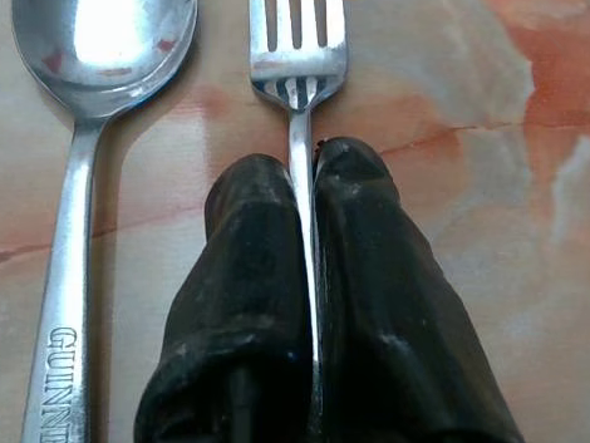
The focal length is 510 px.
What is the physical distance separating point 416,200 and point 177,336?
0.07m

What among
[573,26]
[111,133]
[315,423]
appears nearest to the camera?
[315,423]

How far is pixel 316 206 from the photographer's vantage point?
0.316 ft

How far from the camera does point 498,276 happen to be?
0.354 feet

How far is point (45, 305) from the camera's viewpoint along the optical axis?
8.4cm

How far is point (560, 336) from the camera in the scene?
10.2cm

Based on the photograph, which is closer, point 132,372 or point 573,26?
point 132,372

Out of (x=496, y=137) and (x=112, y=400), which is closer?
(x=112, y=400)

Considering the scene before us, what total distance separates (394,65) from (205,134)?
52 millimetres

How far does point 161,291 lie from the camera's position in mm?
93

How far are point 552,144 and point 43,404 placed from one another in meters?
0.12

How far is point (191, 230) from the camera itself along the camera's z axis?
0.10 metres

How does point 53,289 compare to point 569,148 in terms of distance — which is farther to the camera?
point 569,148

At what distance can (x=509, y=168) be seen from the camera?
120 millimetres

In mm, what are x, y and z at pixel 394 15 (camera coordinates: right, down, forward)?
(26, -54, 135)

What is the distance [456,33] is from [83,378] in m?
0.12

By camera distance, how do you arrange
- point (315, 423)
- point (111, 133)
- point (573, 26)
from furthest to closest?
1. point (573, 26)
2. point (111, 133)
3. point (315, 423)

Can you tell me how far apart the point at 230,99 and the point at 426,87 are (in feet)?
0.16

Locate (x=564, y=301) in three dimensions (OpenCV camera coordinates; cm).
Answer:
(5.5, 1.7, 10.6)

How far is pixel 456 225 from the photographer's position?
4.41 inches

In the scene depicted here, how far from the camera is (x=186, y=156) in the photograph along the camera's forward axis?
4.30 inches

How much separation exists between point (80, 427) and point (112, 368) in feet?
0.04

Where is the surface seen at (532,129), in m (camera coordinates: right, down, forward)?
(0.058, -0.022, 0.125)
